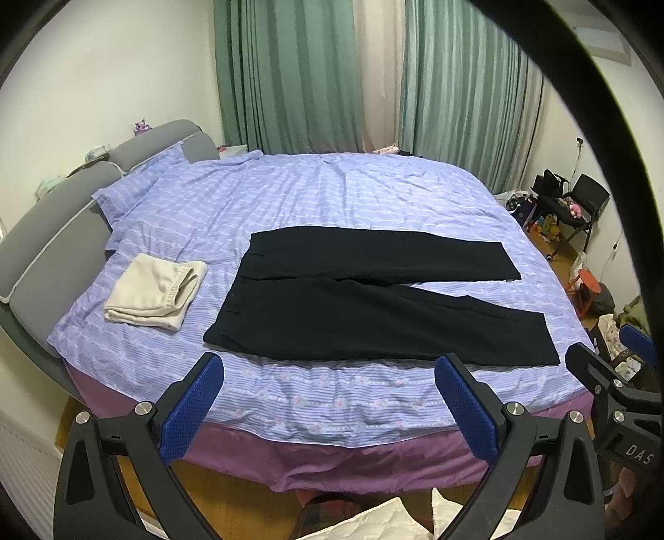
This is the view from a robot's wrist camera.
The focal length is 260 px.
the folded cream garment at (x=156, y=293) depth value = 61 cm
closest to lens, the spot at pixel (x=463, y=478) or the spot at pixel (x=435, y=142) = the spot at pixel (x=463, y=478)
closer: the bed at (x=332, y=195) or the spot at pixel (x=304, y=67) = the bed at (x=332, y=195)
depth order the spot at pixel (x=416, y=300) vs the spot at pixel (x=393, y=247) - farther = the spot at pixel (x=393, y=247)
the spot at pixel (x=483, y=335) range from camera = 55 cm
